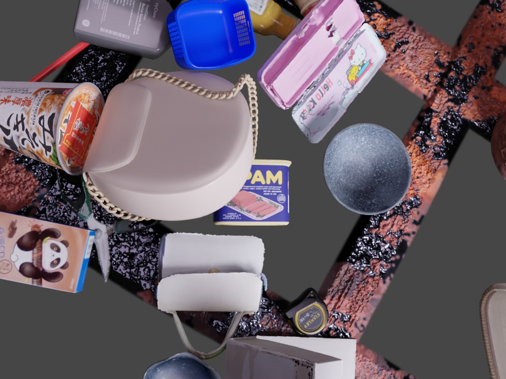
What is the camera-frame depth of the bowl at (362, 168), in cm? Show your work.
Edges: (367, 123), (367, 215)
True span across the line of sight ≈ 14.0 cm
Span in the image = 215 - 123 = 92 px
Focal length ≈ 490 px
Distance from the camera = focal length · true span / span in the image = 490 · 14.0 / 92 = 74.6 cm
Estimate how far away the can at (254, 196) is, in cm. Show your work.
Edges: (213, 213), (289, 213)
True span across the line of sight ≈ 11.1 cm
Span in the image = 289 - 213 = 76 px
Distance from the camera = focal length · true span / span in the image = 490 · 11.1 / 76 = 71.6 cm
